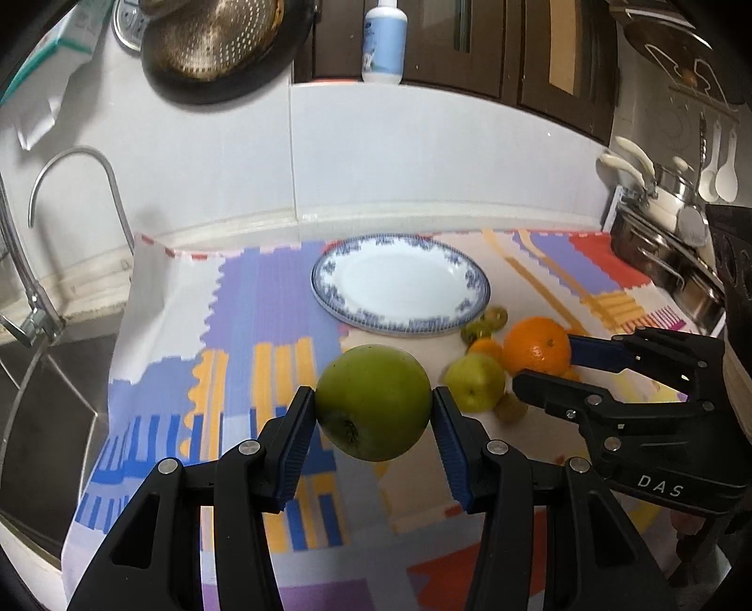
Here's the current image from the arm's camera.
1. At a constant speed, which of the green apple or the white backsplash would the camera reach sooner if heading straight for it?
the green apple
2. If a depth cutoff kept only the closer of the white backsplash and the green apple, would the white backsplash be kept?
no
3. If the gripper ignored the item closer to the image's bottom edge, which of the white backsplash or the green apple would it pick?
the white backsplash
